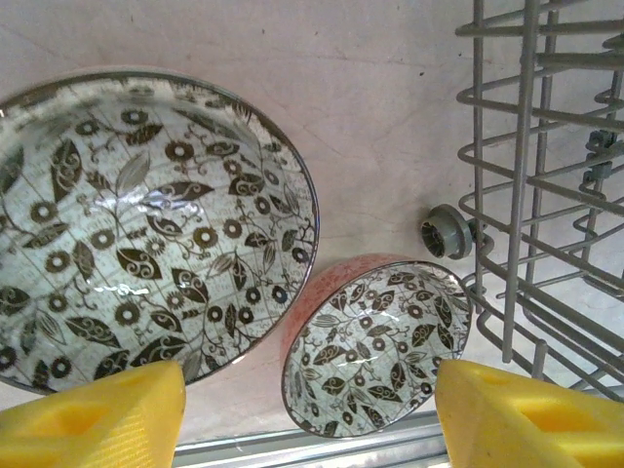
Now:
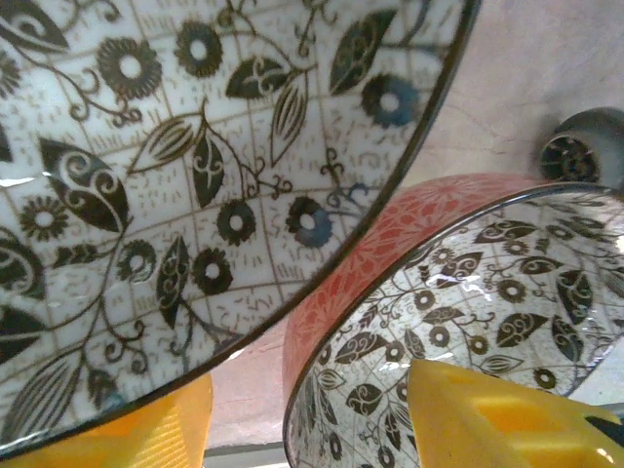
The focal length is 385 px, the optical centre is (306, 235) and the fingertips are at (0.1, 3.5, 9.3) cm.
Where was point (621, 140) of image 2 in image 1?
[453, 224]
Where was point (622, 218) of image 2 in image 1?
[436, 271]
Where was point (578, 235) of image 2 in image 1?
[431, 278]
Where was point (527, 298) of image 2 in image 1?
[424, 315]
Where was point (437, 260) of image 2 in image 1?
[368, 297]
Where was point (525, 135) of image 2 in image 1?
[410, 219]
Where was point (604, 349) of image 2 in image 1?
[463, 340]
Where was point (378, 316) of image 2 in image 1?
[338, 334]
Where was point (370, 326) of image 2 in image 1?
[334, 341]
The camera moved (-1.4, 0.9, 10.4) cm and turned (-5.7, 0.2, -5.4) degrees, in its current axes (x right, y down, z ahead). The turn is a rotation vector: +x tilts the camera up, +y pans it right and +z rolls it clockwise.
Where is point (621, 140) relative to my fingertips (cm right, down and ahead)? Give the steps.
In image 1: (453, 224)
Lens distortion: small
Corrected for the turn = (453, 224) rotated by (5.7, -0.2, 5.4) degrees = (455, 199)
Parallax in x = 455 - 621 = -166 px
Pixels from centre = 455 - 306 = 149 px
Depth = (focal length × move right - pixels from centre × move ahead) / parallax = (385 × (-1.4) - 149 × 10.4) / (-166) = (-539 - 1549.6) / (-166) = -2088.6 / (-166) = 12.6 cm
Right of the camera ≈ 10.5 cm
Down from the camera ≈ -3.1 cm
From the fingertips = (right, down, depth) - fingertips = (10.5, -3.1, 12.6) - (0.1, 3.5, 9.3) = (10.4, -6.6, 3.3) cm
Between the fingers? no
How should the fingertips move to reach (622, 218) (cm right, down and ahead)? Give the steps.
In image 1: (436, 271)
Lens distortion: small
Corrected for the turn = (436, 271) rotated by (5.7, -0.2, 5.4) degrees = (432, 245)
Parallax in x = 432 - 622 = -190 px
Pixels from centre = 432 - 306 = 126 px
Depth = (focal length × move right - pixels from centre × move ahead) / parallax = (385 × (-1.4) - 126 × 10.4) / (-190) = (-539 - 1310.4) / (-190) = -1849.4 / (-190) = 9.7 cm
Right of the camera = (x - centre x) × depth / focal length = (622 - 306) × 9.7 / 385 = 8.0 cm
Down from the camera = (y - centre y) × depth / focal length = (218 - 235) × 9.7 / 385 = -0.4 cm
From the fingertips = (right, down, depth) - fingertips = (8.0, -0.4, 9.7) - (0.1, 3.5, 9.3) = (7.9, -3.9, 0.4) cm
Between the fingers? no
